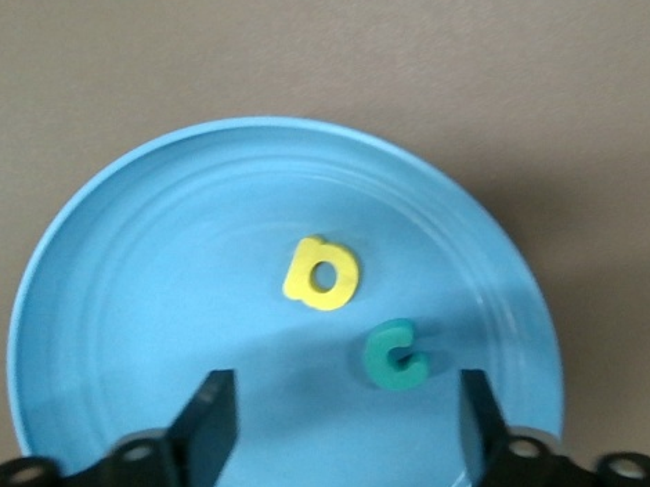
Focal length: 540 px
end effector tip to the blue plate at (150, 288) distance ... 9 cm
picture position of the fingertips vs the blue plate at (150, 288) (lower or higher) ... lower
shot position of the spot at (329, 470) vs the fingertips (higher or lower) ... lower
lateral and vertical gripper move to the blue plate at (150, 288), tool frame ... 8 cm to the left / 2 cm up
